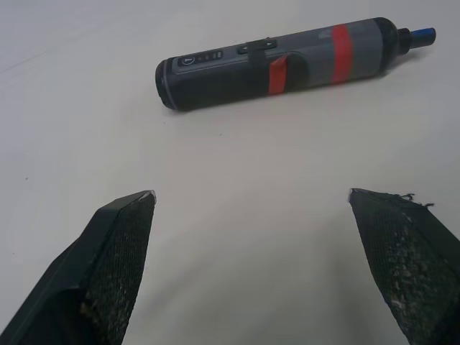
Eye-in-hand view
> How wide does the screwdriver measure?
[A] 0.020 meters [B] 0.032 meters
B
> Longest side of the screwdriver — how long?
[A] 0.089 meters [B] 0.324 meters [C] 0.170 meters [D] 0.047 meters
C
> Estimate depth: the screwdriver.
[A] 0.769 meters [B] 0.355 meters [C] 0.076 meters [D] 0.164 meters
D
